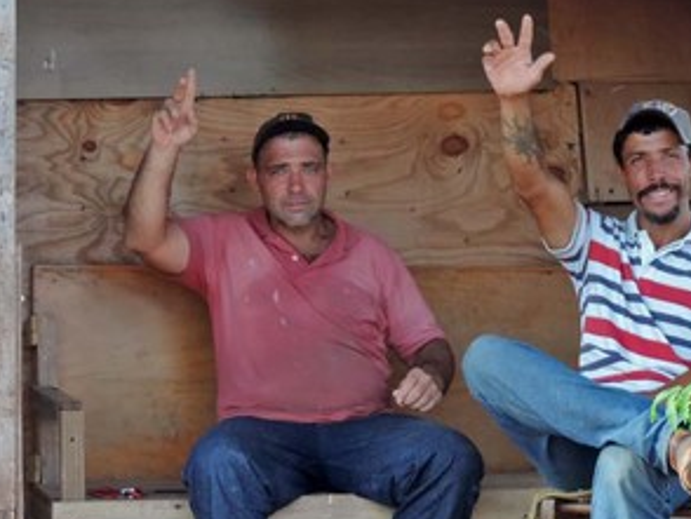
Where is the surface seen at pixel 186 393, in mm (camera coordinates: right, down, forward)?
(-539, 455, 6558)

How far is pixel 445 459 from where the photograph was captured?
5.78 m

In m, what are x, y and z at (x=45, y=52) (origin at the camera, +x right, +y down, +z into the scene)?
(-1.01, -0.70, 6.50)

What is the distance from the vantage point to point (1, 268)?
4819mm

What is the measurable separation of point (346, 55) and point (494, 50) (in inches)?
44.5

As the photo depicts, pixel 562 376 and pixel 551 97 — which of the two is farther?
pixel 551 97

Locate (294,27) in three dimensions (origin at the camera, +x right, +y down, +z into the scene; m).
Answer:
(-0.18, -0.82, 6.74)

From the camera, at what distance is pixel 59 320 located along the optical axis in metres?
6.43

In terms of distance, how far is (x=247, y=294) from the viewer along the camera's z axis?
246 inches

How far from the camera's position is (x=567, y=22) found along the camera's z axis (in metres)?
6.95

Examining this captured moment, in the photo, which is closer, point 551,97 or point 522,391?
point 522,391

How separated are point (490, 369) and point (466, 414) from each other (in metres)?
1.25

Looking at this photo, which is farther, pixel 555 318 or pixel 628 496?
pixel 555 318

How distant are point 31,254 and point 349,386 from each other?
1.17 metres

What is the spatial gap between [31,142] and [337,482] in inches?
62.5

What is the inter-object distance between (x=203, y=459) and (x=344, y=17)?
187cm

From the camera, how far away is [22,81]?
6.46 m

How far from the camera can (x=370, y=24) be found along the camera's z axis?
6808 millimetres

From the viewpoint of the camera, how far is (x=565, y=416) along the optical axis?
548cm

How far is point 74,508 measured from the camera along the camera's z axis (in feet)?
18.5

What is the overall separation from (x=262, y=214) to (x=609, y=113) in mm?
1416
